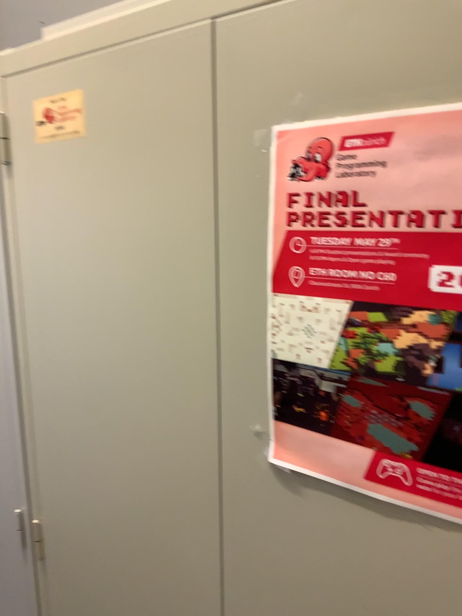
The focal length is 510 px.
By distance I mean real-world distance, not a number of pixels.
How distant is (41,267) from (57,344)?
0.14 metres

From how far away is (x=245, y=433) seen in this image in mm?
696

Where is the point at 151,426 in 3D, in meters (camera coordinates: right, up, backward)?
(-0.12, -0.20, -0.81)

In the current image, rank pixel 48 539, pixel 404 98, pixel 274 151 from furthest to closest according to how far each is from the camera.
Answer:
1. pixel 48 539
2. pixel 274 151
3. pixel 404 98

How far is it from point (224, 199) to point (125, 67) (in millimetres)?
256

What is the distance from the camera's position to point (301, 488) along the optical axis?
654 millimetres

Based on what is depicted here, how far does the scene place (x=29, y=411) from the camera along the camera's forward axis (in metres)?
1.03

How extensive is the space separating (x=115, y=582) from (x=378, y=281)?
2.46 ft

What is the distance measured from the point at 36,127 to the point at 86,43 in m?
0.18

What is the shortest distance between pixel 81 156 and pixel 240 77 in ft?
1.04

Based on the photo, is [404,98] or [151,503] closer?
[404,98]

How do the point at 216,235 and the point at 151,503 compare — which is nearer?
the point at 216,235

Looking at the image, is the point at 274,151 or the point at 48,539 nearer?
the point at 274,151

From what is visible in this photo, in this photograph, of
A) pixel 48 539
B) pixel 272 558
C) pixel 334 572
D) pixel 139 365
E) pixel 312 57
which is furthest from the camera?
pixel 48 539

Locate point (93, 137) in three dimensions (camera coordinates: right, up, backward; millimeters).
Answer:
(-209, 252, -787)

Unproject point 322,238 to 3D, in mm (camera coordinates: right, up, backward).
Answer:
(104, 71, -575)

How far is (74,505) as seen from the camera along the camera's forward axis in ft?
3.20

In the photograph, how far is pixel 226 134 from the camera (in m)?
0.64

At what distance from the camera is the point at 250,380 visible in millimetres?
675

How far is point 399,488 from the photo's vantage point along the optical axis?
1.86 feet

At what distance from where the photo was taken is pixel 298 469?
25.4 inches

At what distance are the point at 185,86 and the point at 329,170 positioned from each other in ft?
0.79

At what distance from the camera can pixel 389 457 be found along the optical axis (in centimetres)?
57
